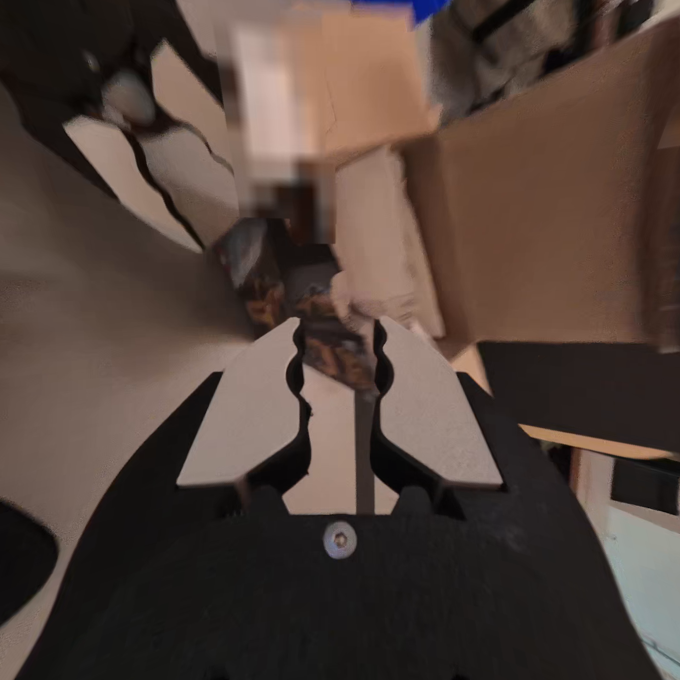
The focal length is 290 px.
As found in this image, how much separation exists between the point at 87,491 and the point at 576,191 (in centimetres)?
48.6

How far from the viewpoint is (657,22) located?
126 mm

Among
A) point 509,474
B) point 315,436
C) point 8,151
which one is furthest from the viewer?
point 315,436

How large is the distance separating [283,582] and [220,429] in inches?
1.56

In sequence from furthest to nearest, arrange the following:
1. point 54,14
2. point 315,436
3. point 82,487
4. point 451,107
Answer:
point 451,107
point 315,436
point 82,487
point 54,14

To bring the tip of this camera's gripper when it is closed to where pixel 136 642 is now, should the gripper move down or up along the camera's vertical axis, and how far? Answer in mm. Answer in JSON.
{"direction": "down", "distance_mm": 50}

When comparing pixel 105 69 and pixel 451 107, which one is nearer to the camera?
pixel 105 69

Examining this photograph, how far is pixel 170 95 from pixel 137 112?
0.121ft

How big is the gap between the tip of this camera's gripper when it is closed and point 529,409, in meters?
0.304

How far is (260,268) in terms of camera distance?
0.292 metres

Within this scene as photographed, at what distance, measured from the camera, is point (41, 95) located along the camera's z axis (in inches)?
6.03

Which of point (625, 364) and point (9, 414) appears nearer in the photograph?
point (9, 414)

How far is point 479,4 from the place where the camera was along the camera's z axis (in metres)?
1.877

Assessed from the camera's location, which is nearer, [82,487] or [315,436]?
[82,487]

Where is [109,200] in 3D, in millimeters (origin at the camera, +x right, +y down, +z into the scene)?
(-232, -140, 287)

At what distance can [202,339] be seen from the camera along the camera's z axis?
1.141 feet

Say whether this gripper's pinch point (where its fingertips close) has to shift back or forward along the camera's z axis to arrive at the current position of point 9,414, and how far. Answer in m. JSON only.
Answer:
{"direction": "forward", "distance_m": 0.112}

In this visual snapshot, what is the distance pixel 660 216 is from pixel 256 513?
0.754 feet

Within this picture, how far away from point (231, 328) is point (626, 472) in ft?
10.475

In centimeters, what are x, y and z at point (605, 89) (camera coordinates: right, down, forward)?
(13.3, -12.6, 14.4)

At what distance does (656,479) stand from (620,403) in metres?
2.954

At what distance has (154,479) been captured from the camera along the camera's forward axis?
0.206 feet

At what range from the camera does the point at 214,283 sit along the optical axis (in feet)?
1.154

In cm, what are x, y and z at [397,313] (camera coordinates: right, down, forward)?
(3.8, -1.7, 18.9)

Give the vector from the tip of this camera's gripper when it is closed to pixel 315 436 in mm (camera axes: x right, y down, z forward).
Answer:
(-40, 164, 316)

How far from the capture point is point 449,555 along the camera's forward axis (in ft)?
0.156

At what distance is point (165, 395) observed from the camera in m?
0.329
